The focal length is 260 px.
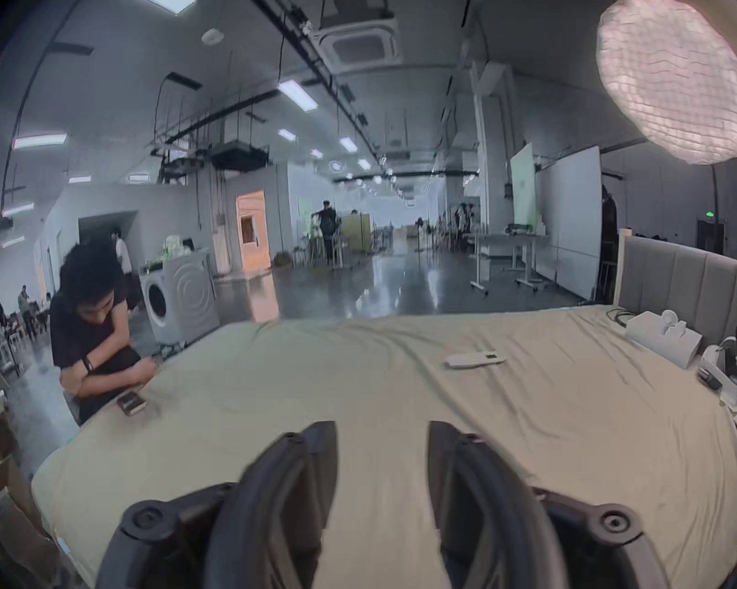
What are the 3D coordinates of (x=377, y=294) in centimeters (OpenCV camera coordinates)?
(12.1, 0.5, 345.8)

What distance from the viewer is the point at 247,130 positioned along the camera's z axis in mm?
5733

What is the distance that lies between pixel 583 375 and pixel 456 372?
0.35 m

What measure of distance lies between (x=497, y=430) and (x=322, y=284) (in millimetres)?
4127

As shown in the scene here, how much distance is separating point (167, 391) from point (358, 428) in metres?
0.58

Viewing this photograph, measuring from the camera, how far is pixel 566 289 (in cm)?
300.4

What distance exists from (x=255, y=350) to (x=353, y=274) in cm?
414.7

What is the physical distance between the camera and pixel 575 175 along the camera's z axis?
228.9 centimetres

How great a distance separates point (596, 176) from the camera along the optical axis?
1860 millimetres

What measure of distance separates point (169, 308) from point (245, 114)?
20.286 feet

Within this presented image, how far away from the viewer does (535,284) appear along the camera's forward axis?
3206 mm

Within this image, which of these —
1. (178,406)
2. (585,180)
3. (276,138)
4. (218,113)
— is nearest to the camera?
(178,406)

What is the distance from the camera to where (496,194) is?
5.26 m

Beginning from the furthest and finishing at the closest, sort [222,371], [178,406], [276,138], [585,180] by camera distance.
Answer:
[276,138] → [585,180] → [222,371] → [178,406]

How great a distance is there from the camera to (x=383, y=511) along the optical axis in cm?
26.8

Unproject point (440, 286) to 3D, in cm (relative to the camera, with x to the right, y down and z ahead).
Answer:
(100.6, -11.6, 355.7)

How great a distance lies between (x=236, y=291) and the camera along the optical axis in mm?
4534

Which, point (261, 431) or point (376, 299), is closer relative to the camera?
point (261, 431)

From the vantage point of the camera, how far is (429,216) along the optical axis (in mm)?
6809

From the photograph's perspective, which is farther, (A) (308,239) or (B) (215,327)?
(A) (308,239)

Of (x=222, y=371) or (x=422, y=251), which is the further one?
(x=422, y=251)

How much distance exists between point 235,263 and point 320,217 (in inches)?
117.53

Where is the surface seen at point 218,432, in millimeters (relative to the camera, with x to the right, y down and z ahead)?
(-319, 278, 431)
